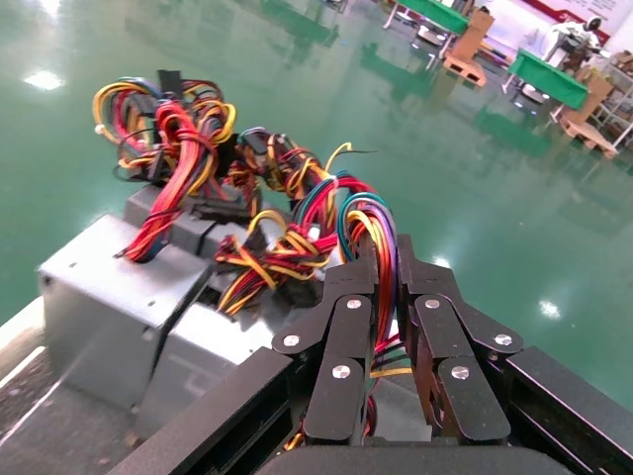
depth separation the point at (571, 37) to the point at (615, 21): 814 mm.
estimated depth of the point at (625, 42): 5067 mm.
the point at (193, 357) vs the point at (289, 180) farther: The point at (289, 180).
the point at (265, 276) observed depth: 309 mm.
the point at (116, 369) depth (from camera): 318 mm.
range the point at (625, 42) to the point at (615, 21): 300 mm.
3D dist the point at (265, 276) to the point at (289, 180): 120 mm.
